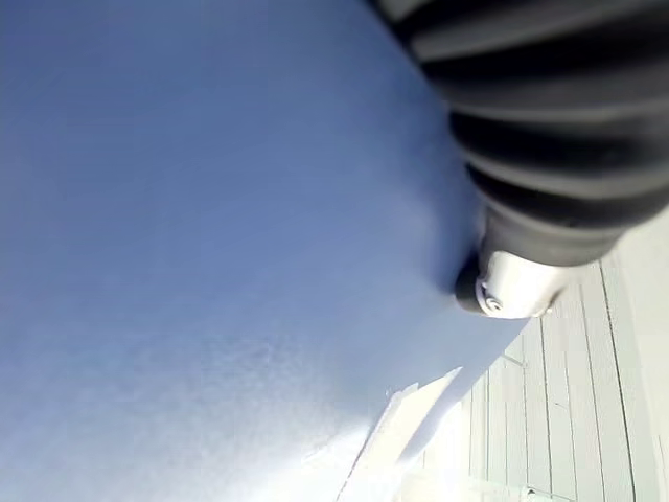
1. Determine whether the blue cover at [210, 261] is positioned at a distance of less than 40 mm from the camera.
No.
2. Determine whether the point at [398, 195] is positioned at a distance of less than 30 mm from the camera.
No.
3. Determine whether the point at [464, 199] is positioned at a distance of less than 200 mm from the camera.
Yes.
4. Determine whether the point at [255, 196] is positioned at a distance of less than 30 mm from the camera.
No.
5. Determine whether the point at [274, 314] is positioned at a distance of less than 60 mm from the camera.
No.
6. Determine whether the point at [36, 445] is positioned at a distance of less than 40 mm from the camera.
No.
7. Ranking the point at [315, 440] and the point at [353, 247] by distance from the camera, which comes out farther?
point at [315, 440]
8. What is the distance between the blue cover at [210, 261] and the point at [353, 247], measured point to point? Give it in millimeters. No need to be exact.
32
